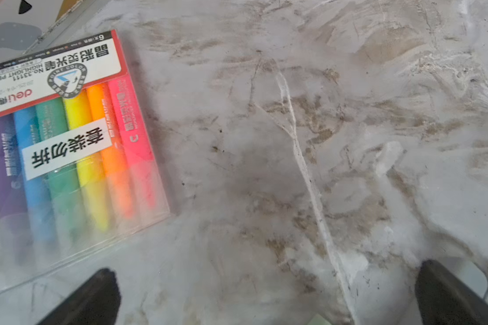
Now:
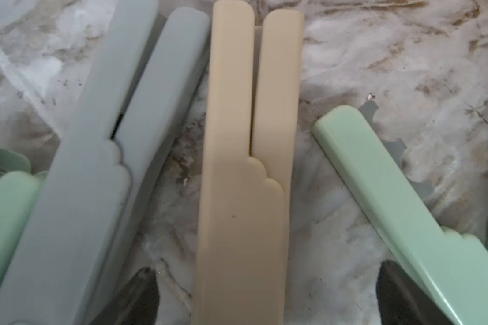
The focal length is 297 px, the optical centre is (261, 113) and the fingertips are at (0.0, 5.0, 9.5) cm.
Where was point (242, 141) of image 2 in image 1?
out of view
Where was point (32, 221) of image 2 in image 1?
out of view
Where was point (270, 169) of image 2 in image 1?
out of view
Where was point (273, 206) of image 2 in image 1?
out of view
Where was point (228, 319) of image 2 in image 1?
out of view
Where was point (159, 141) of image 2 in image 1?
out of view
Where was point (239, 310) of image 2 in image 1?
out of view
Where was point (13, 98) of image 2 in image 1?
[329, 273]
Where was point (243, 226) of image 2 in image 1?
out of view
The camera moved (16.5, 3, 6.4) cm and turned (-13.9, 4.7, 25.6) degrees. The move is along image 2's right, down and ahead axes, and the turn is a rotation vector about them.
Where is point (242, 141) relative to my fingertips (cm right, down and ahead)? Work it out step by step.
Match in image 1: out of view, so can't triangulate
Depth by eye ≈ 10.7 cm
Right of the camera = (x - centre x) · depth / focal length = (242 - 261) · 10.7 / 297 = -0.7 cm
Down from the camera = (y - centre y) · depth / focal length = (141 - 113) · 10.7 / 297 = 1.0 cm
Offset = (right, down, depth) - fingertips = (-0.7, 1.0, 10.7) - (0.0, 5.0, 9.5) = (-0.7, -4.0, 1.2) cm
Between the fingers? no
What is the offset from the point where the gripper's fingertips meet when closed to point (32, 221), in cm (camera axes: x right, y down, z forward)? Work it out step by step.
Match in image 1: out of view, so can't triangulate
Depth by eye ≈ 10.1 cm
Right of the camera ≈ -7.8 cm
Down from the camera ≈ 3.4 cm
Offset = (right, down, depth) - fingertips = (-7.8, 3.4, 10.1) - (0.0, 5.0, 9.5) = (-7.8, -1.6, 0.6) cm
Between the fingers? no
